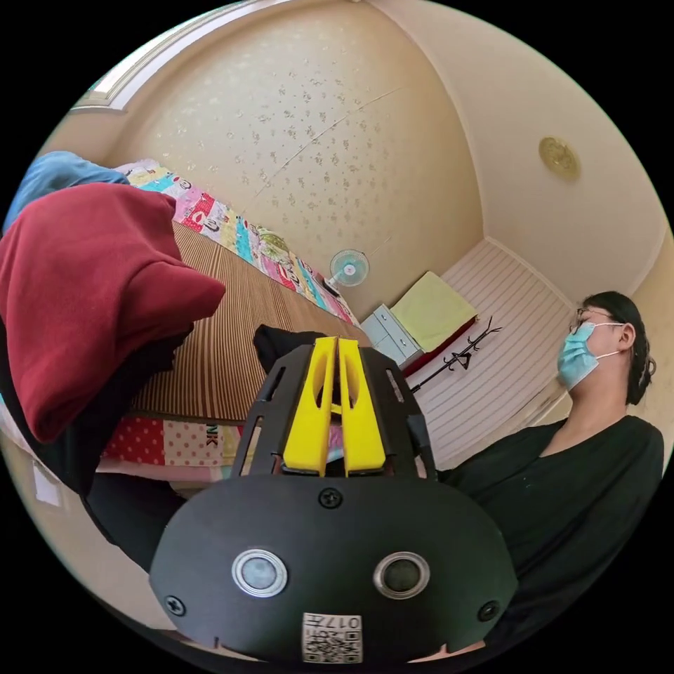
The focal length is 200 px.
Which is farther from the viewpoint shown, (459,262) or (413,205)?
(459,262)

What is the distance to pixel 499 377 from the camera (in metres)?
2.394

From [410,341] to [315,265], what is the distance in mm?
1727

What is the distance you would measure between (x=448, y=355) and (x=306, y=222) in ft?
9.016

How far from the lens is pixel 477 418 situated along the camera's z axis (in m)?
2.449

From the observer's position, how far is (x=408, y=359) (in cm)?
284.8

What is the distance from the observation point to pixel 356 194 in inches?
70.19

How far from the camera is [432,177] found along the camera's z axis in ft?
6.024

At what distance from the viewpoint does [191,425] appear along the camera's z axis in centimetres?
30.9

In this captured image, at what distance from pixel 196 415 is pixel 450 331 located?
3.069 meters

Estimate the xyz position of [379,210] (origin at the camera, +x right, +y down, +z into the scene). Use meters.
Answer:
(0.473, -1.598, 2.016)

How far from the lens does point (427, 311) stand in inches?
115.47

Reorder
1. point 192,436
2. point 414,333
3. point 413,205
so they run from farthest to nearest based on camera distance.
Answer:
point 414,333, point 413,205, point 192,436

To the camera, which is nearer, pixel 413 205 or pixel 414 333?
pixel 413 205

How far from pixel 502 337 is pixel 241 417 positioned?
11.406ft

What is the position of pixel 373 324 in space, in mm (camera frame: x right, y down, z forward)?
(565, -345, 3235)

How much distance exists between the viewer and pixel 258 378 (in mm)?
556

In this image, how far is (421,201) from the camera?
6.810ft

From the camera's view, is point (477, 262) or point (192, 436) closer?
point (192, 436)

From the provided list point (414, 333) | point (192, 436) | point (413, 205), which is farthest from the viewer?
point (414, 333)

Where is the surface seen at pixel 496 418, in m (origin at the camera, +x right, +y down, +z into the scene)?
(2.348, 1.095, 2.288)

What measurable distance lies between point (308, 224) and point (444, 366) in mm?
2685

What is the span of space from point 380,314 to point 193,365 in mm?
3056
